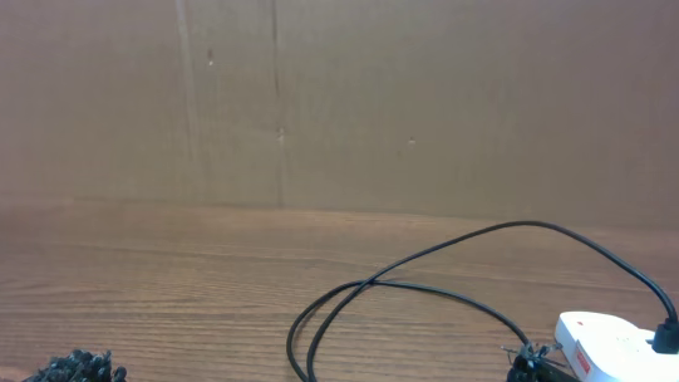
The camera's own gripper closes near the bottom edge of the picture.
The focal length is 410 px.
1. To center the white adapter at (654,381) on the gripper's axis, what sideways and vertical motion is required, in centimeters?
right: 21.7, then down: 12.5
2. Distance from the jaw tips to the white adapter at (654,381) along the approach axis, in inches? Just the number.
4.8
